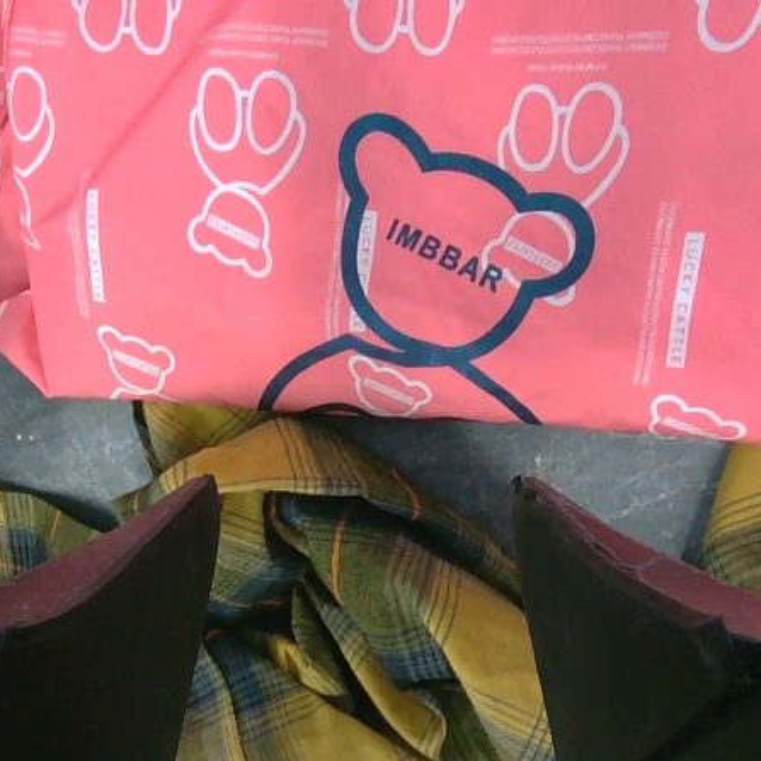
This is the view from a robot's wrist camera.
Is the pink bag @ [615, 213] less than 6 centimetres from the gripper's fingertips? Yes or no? No
